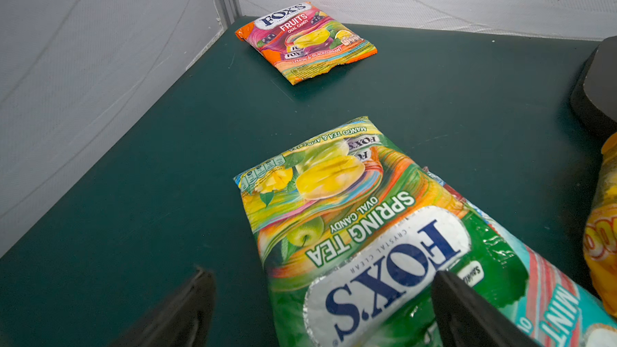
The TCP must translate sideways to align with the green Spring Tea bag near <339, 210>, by 1.0 centimeters to the right.
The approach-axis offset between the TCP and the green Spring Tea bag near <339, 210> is 5.1 centimeters.
